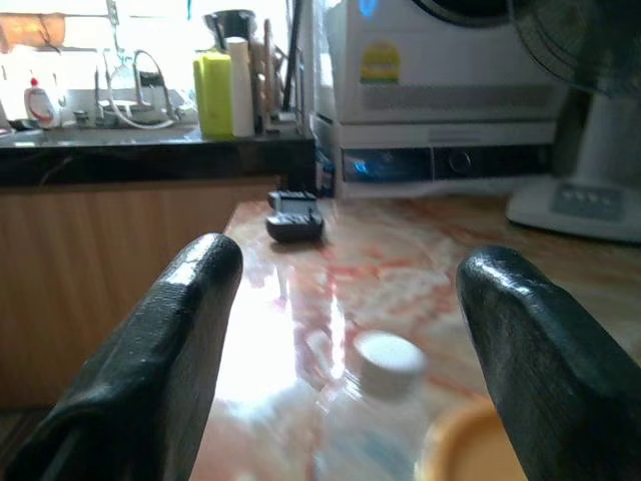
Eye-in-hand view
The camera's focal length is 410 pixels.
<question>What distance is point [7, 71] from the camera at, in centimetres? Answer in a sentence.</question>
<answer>The depth is 131.0 cm.</answer>
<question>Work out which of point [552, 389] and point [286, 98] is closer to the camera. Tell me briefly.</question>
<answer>Point [552, 389], I think.</answer>
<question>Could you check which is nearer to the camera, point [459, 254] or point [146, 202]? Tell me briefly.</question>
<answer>Should be point [459, 254].</answer>
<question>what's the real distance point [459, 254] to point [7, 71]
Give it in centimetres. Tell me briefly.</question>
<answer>Approximately 152.7 cm.</answer>
